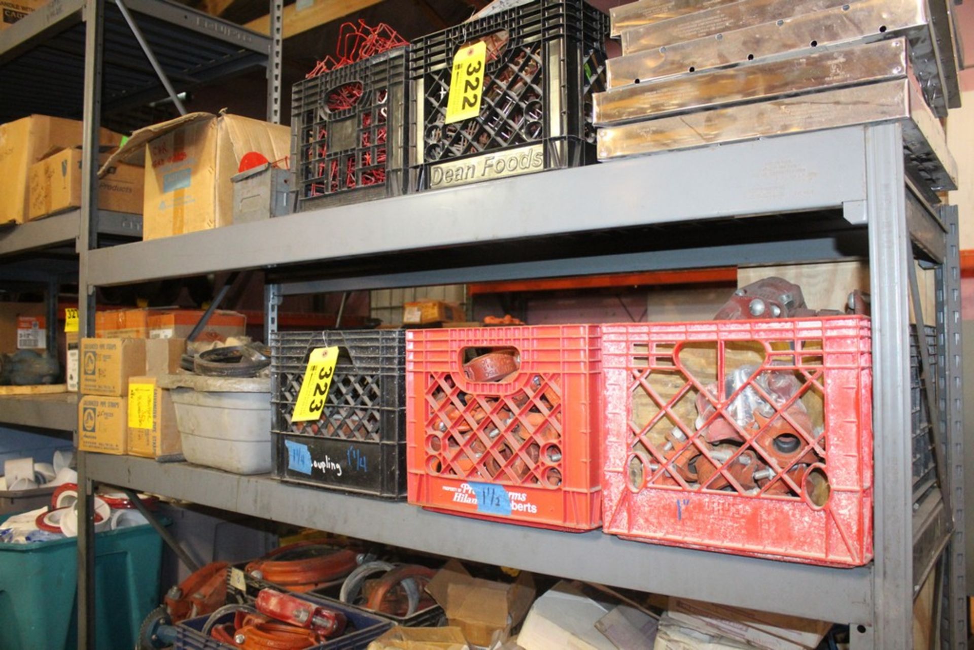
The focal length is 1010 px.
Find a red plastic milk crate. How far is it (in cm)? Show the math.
Location: (742, 436)
Edge pixels: (606, 408), (871, 463)
Apparent size = √((871 - 606)² + (463 - 408)²) = 271 px
Actual size ≈ 34.0 cm
Depth = focal length × actual size / apparent size = 1010 × 34.0 / 271 = 126.7 cm
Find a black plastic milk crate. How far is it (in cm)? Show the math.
Location: (922, 413)
Edge pixels: (915, 326), (922, 495)
Apparent size = √((922 - 915)² + (495 - 326)²) = 169 px
Actual size ≈ 24.7 cm
Depth = focal length × actual size / apparent size = 1010 × 24.7 / 169 = 147.6 cm
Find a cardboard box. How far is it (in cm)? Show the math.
Location: (197, 168)
Edge pixels: (144, 201), (279, 125)
Apparent size = √((279 - 144)² + (201 - 125)²) = 155 px
Actual size ≈ 33.4 cm
Depth = focal length × actual size / apparent size = 1010 × 33.4 / 155 = 217.6 cm
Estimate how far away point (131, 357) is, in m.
2.195
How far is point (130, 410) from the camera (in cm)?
215.5
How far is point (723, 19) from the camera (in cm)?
133.9
